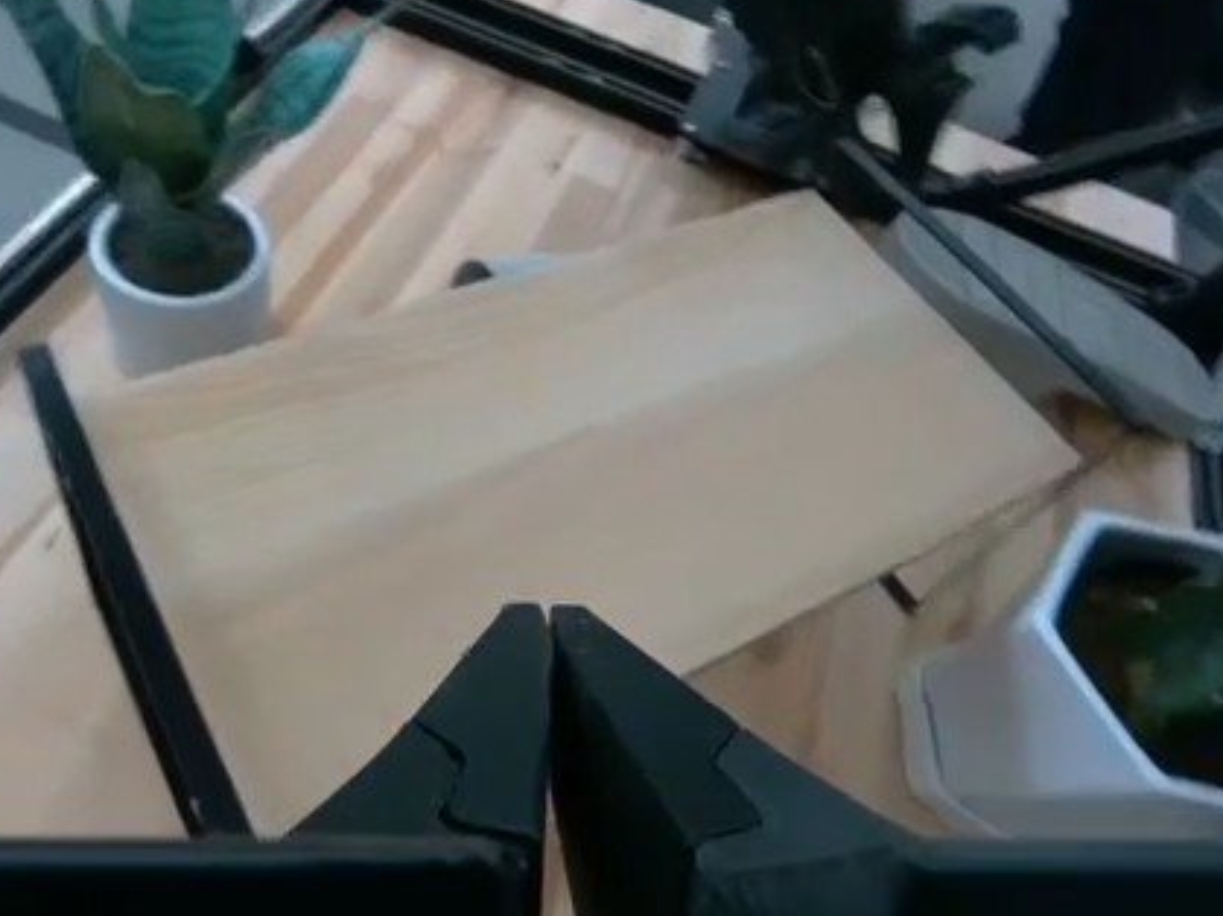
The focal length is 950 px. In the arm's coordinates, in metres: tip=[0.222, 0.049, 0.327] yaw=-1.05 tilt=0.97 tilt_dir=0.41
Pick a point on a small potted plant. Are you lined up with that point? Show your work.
Small potted plant: at (167, 135)
Where the gripper would land if lowered vertically: below the image
Error right in the image ≈ -0.118 m
Error up in the image ≈ 0.310 m
Image right, in the arm's axes = (cos(yaw), sin(yaw)) = (cos(-1.05), sin(-1.05)) = (0.498, -0.867)
Image up, in the arm's axes = (-sin(yaw), cos(yaw)) = (0.867, 0.498)
Move = error right * image right + error up * image up = -0.118 * (0.498, -0.867) + 0.310 * (0.867, 0.498) = (0.210, 0.257) m
Goal = tip + move = (0.222, 0.049) + (0.210, 0.257) = (0.432, 0.306) m
Distance to move = sqrt(0.210^2 + 0.257^2) = 0.332 m
Lined up (within 0.02 m)? 0.332 >= 0.02, so no
